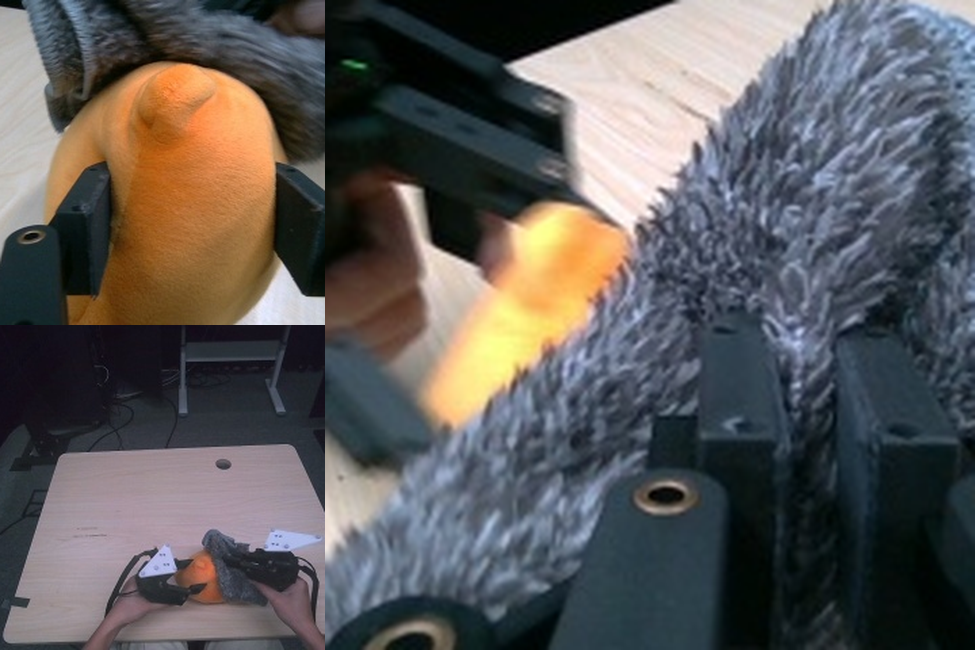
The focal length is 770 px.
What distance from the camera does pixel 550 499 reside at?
87 millimetres

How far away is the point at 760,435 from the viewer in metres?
0.071

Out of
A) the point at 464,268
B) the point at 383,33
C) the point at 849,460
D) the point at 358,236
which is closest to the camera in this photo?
the point at 849,460

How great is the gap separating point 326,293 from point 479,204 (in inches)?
2.21

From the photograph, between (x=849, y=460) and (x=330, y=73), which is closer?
(x=849, y=460)

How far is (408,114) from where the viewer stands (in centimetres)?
18.6

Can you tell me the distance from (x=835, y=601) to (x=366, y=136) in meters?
0.156

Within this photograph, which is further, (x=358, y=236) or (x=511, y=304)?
(x=358, y=236)

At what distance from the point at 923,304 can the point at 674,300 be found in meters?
0.030

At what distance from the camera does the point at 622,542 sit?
0.064m

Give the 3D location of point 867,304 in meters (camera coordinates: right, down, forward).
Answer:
(0.026, -0.003, 0.089)

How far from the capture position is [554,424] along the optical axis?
0.090 metres

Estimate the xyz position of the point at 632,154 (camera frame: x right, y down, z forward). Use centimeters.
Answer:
(-0.9, -9.2, 41.8)

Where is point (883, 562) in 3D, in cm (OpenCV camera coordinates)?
(2.3, 2.3, 7.3)

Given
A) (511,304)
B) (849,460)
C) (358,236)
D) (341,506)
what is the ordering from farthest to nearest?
1. (341,506)
2. (358,236)
3. (511,304)
4. (849,460)

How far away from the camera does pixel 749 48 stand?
49.5 cm

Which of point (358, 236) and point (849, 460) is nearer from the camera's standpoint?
point (849, 460)

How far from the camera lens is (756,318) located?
90 mm

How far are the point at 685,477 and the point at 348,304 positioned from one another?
0.173m

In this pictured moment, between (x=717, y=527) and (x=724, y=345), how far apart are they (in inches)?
1.04

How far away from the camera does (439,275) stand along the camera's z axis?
36.6 centimetres

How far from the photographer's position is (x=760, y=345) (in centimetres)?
8.6
